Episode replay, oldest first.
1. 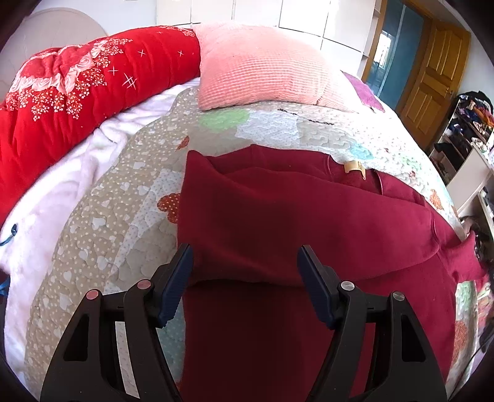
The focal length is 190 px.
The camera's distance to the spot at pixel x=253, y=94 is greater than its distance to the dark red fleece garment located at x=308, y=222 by 15.1 centimetres.
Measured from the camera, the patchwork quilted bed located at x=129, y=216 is 17.9 centimetres away.
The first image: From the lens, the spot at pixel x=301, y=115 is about 33.7 centimetres away.
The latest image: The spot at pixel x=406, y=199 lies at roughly 22.3 centimetres from the camera.
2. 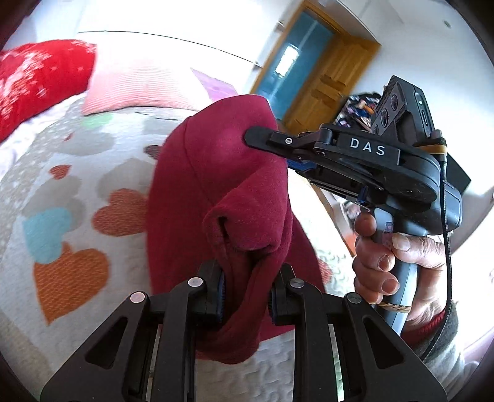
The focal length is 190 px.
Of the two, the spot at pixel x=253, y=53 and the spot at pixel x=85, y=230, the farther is the spot at pixel x=253, y=53.
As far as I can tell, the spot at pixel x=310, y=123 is 253.0 centimetres from the camera.
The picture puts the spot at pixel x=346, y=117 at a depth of 178.9 centimetres.
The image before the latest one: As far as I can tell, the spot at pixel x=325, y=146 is 28.5 centimetres from the camera.
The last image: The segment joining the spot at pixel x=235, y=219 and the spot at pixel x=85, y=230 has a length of 22.7 centimetres.
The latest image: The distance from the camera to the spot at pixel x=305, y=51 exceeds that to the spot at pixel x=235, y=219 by 216.1 centimetres.
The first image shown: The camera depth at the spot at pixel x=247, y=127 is 29.3 centimetres.
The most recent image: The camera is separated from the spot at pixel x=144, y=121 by 41.4 centimetres.
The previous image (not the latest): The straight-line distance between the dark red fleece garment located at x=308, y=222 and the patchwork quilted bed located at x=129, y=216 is 18.4 centimetres.
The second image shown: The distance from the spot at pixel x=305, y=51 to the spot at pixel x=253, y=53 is 139.9 centimetres.
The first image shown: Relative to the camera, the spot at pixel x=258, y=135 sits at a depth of 28.4 centimetres.
